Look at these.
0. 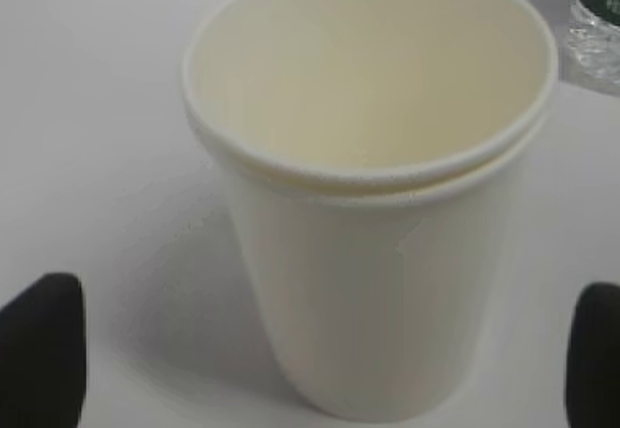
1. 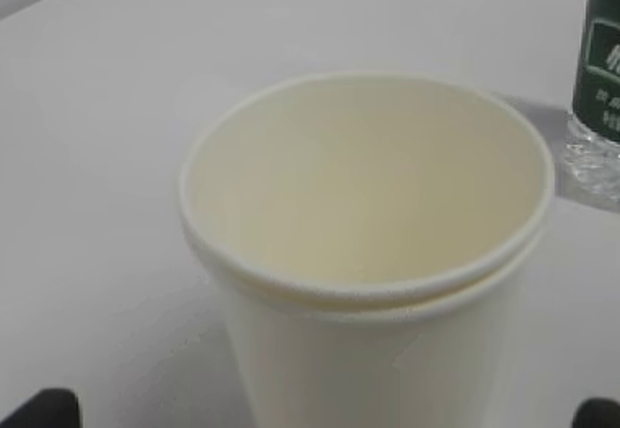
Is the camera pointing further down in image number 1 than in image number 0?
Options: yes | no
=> no
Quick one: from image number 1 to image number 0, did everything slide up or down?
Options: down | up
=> up
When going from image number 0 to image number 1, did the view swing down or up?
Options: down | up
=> up
